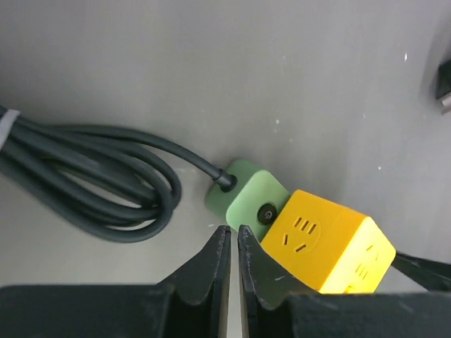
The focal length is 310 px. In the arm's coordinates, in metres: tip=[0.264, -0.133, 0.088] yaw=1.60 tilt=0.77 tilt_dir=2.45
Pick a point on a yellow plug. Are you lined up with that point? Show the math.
Yellow plug: at (329, 244)
Spot straight below the gripper: (173, 191)
Gap right in the picture ≈ 0.066 m
Gap up in the picture ≈ -0.025 m
Picture right, in the arm's axes = (cos(yaw), sin(yaw)) = (cos(1.60), sin(1.60)) = (-0.029, 1.000)
Picture up, in the arm's axes = (-sin(yaw), cos(yaw)) = (-1.000, -0.029)
Move = gap right × picture right + gap up × picture up = 0.066 × (-0.029, 1.000) + (-0.025) × (-1.000, -0.029) = (0.023, 0.067) m
New position = tip + move = (0.264, -0.133) + (0.023, 0.067) = (0.287, -0.066) m
Length of the move = √(0.023² + 0.067²) = 0.071 m
Lined up (within 0.02 m)? 0.071 ≥ 0.02, so no
